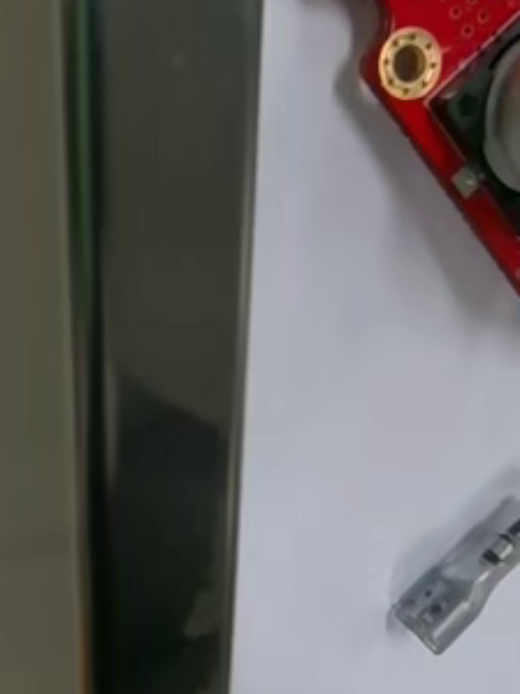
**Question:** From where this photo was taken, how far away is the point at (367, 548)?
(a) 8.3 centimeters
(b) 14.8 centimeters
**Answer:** b

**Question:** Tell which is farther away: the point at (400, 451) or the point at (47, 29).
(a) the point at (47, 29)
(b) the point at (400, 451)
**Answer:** b

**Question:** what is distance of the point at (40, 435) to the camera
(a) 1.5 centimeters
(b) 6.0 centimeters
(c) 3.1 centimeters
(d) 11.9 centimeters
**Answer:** d

